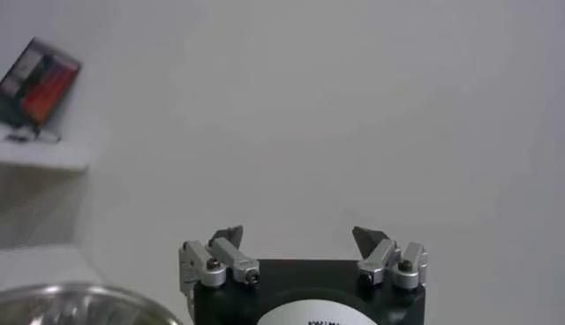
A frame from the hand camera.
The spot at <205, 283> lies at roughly 14.1 cm from the camera.
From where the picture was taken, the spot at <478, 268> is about 38.1 cm away.
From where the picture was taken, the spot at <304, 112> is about 52.9 cm away.
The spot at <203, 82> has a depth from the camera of 66.2 cm.
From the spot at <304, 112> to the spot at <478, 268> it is 35.5 cm.
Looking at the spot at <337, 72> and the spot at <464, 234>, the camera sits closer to the spot at <464, 234>.
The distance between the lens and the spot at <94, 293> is 41.1 cm.
